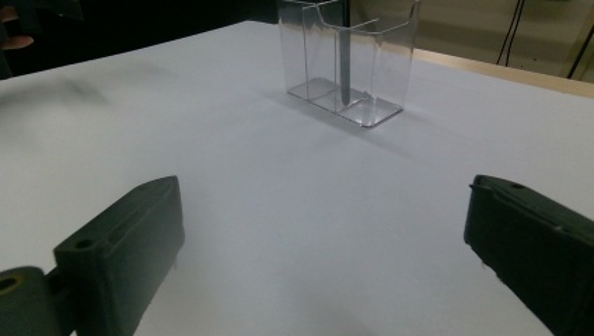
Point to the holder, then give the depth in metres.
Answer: (x=350, y=59), 0.256 meters
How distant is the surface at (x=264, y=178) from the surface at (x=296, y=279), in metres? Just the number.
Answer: 0.092
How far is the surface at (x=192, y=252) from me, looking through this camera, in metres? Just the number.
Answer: 0.184
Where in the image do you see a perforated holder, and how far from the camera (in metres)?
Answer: not in this picture
